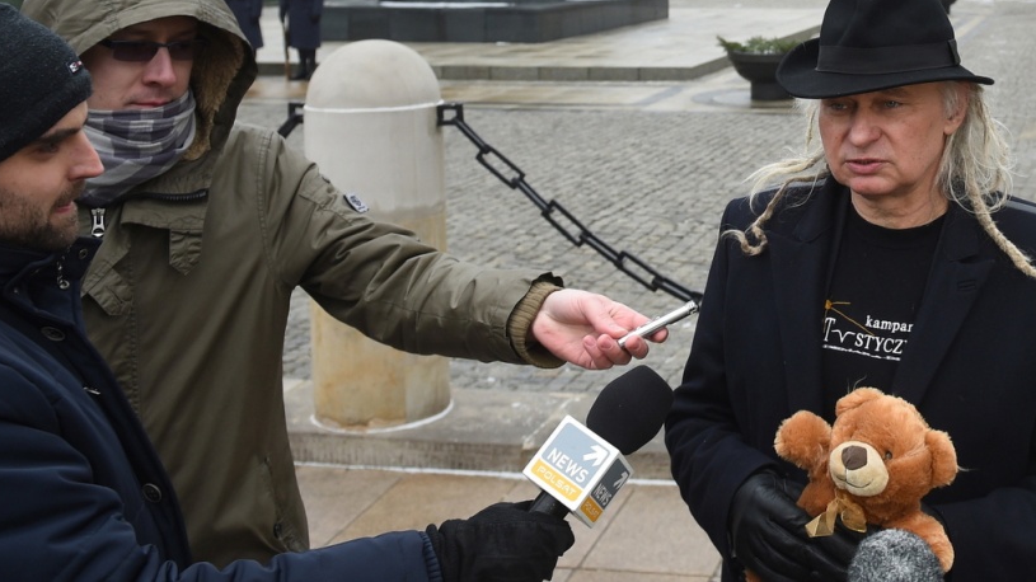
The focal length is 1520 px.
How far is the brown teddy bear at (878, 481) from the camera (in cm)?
240.8
